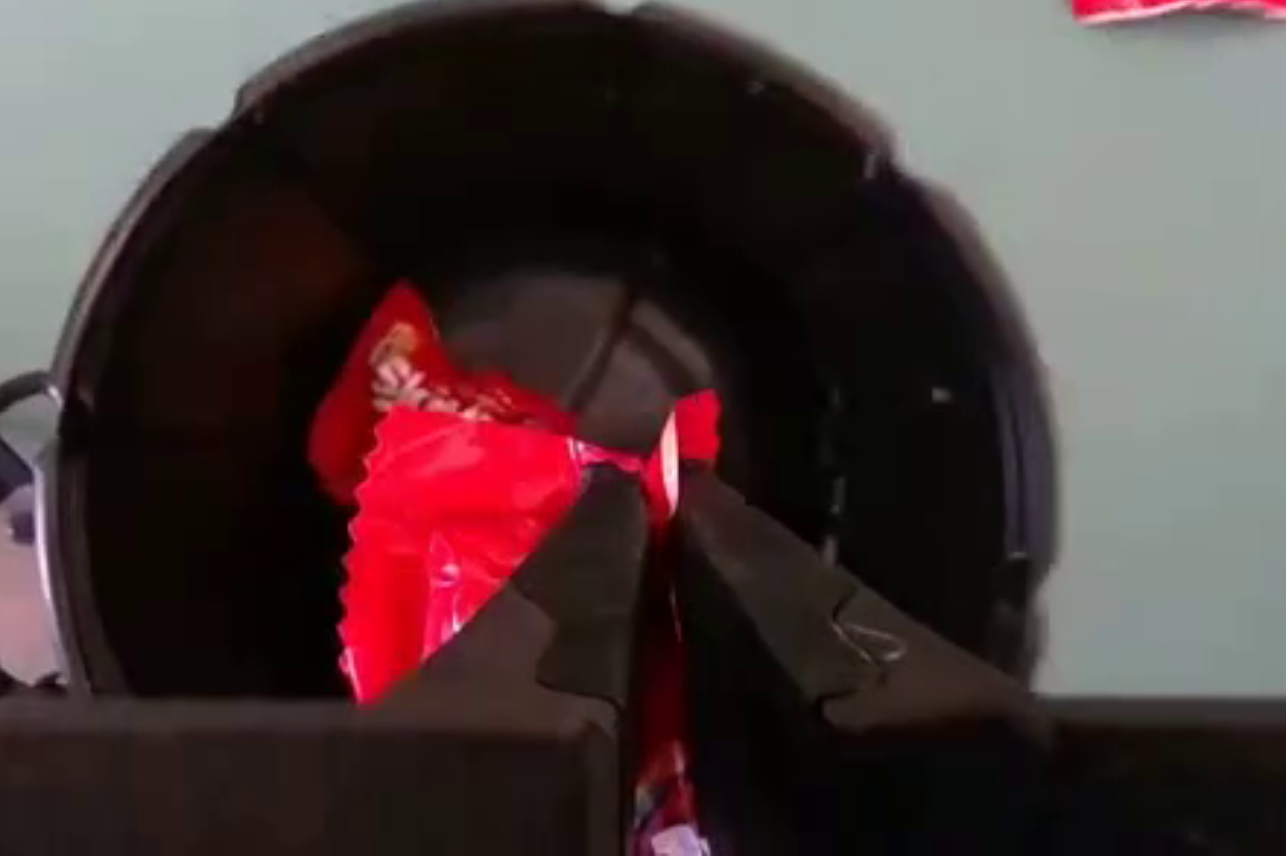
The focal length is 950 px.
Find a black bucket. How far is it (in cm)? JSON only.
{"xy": [553, 156], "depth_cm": 20.7}
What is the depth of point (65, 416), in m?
0.154
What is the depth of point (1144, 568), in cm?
29.5
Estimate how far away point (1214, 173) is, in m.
0.305
